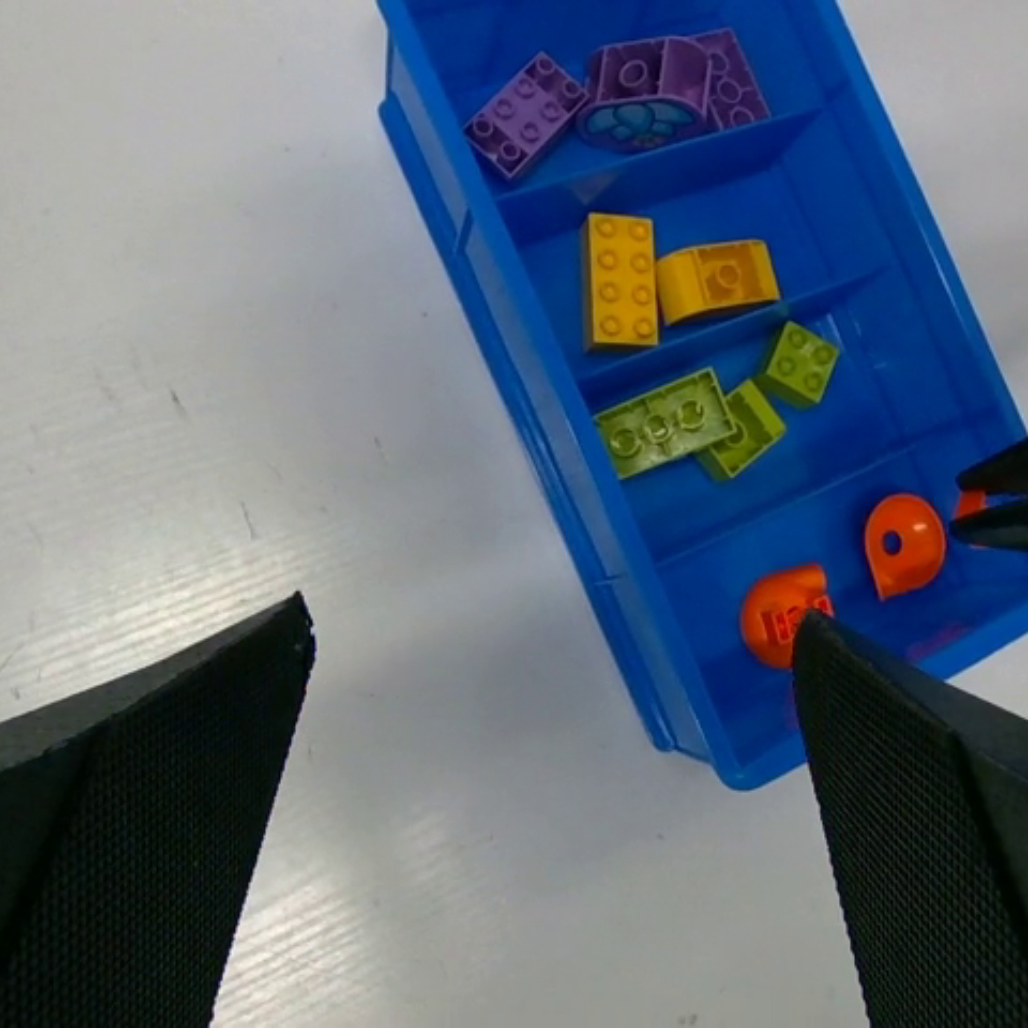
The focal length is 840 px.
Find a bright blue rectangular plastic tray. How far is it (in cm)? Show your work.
Position in the image: (671, 545)
Opposite edges: (515, 416), (937, 233)
Apparent size = sqrt((937 - 515)^2 + (416 - 233)^2) = 460 px
Real size: about 20.6 cm
Depth = focal length * real size / apparent size = 840 * 20.6 / 460 = 37.6 cm
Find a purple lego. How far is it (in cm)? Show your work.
Position in the image: (527, 116)
Opposite edges: (502, 91), (554, 142)
Apparent size = sqrt((554 - 502)^2 + (142 - 91)^2) = 73 px
Real size: about 3.3 cm
Depth = focal length * real size / apparent size = 840 * 3.3 / 73 = 38.0 cm
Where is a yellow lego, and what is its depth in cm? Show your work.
Position in the image: (617, 245)
Opposite edges: (617, 218), (622, 346)
Apparent size = sqrt((622 - 617)^2 + (346 - 218)^2) = 128 px
Real size: about 6.3 cm
Depth = focal length * real size / apparent size = 840 * 6.3 / 128 = 41.3 cm
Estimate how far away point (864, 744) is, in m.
0.111
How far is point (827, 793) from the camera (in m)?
0.126
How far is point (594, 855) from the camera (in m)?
0.382
